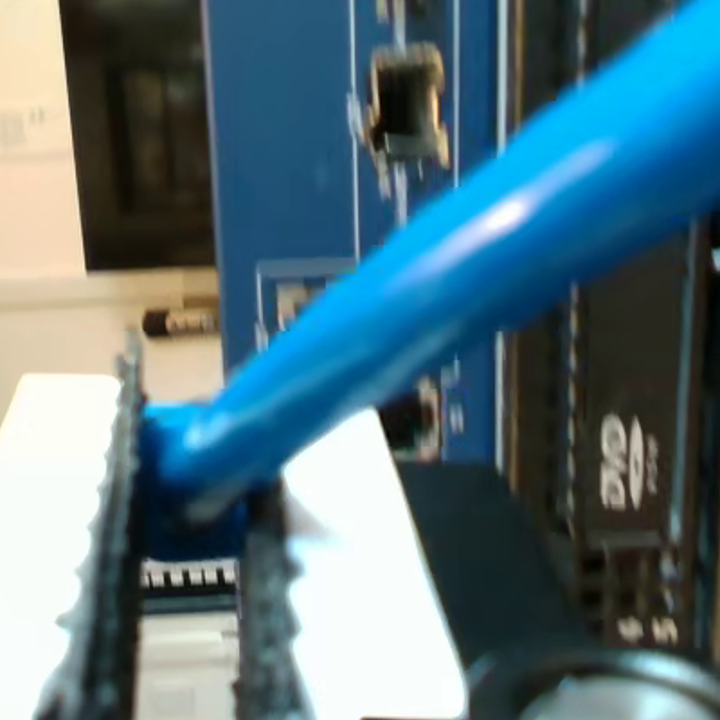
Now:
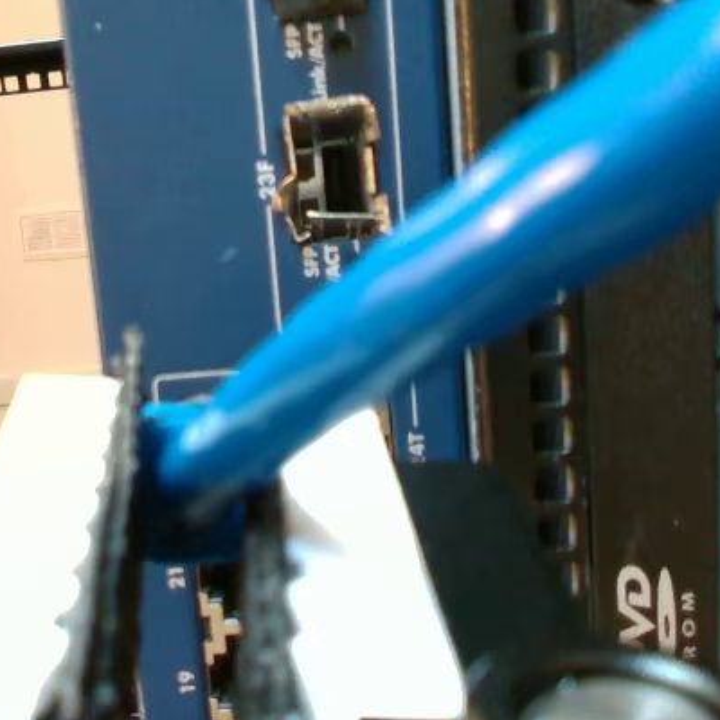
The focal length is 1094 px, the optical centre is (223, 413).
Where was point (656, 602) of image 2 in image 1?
[629, 447]
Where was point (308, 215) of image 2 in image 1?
[384, 138]
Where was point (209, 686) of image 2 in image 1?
hidden
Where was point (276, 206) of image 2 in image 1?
[359, 130]
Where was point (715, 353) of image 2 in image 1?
[686, 259]
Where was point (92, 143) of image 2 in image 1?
[218, 73]
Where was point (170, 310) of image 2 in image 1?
[270, 210]
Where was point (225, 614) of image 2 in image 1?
hidden
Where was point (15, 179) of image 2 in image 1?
out of view
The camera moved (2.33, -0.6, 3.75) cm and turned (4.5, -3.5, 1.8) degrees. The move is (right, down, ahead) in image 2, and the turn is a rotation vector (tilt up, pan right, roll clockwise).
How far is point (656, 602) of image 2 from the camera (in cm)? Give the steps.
Same point in image 1: (629, 447)
Lens distortion: small
Corrected for the turn = (629, 447) rotated by (-4.5, 3.5, -1.8) degrees = (712, 521)
Parallax in y = 521 − 602 = -81 px
Pixels from centre = 521 − 413 = 108 px
Depth = (focal length × move down − pixels from centre × move ahead) ÷ parallax = (1094 × (-0.6) − 108 × 3.75) ÷ (-81) = (-656.4 − 405) ÷ (-81) = -1061.4 ÷ (-81) = 13.1 cm
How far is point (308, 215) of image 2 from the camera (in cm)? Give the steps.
Same point in image 1: (384, 138)
Lens distortion: small
Corrected for the turn = (384, 138) rotated by (-4.5, 3.5, -1.8) degrees = (442, 219)
Parallax in x = 442 − 308 = 134 px
Pixels from centre = 442 − 223 = 219 px
Depth = (focal length × move right − pixels from centre × move ahead) ÷ parallax = (1094 × 2.33 − 219 × 3.75) ÷ 134 = (2549.02 − 821.25) ÷ 134 = 1727.77 ÷ 134 = 12.9 cm
